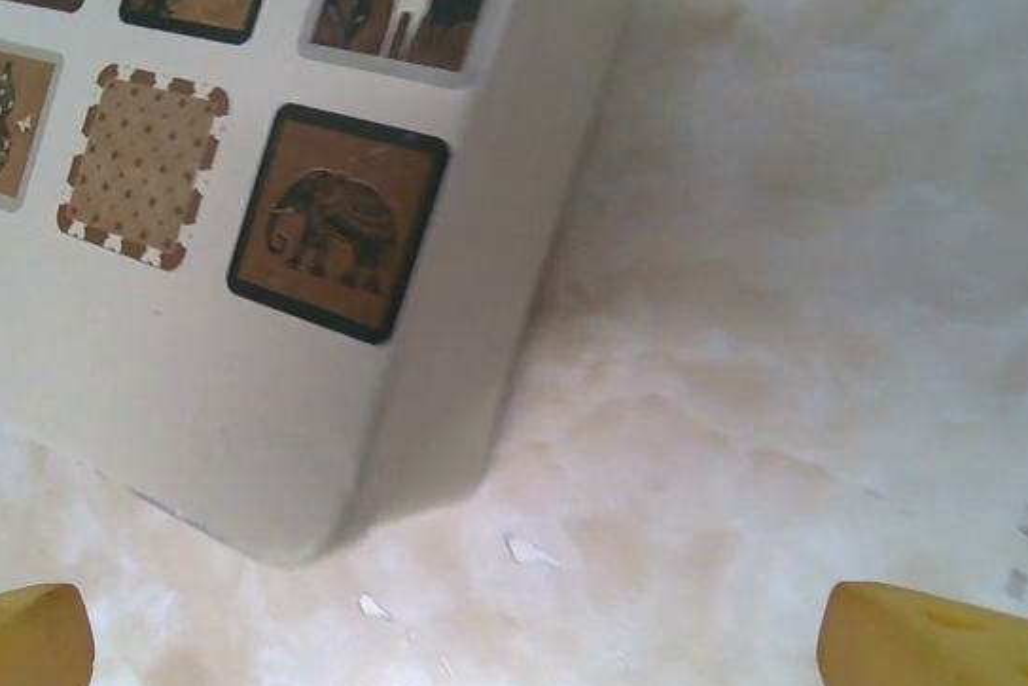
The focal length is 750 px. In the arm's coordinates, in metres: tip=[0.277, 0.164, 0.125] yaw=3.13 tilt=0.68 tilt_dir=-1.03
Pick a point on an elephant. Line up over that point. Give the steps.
Elephant: at (343, 209)
Going straight down, the gripper lands at: (620, 517)
Error right in the image ≈ -0.034 m
Error up in the image ≈ 0.065 m
Image right, in the arm's axes = (cos(yaw), sin(yaw)) = (cos(3.13), sin(3.13)) = (-1.000, 0.012)
Image up, in the arm's axes = (-sin(yaw), cos(yaw)) = (-0.012, -1.000)
Move = error right × image right + error up × image up = -0.034 × (-1.000, 0.012) + 0.065 × (-0.012, -1.000) = (0.033, -0.065) m
Goal = tip + move = (0.277, 0.164) + (0.033, -0.065) = (0.310, 0.099) m
Distance to move = √(0.033² + (-0.065)²) = 0.073 m
Lined up to begin with (within 0.02 m)? 0.073 ≥ 0.02, so no
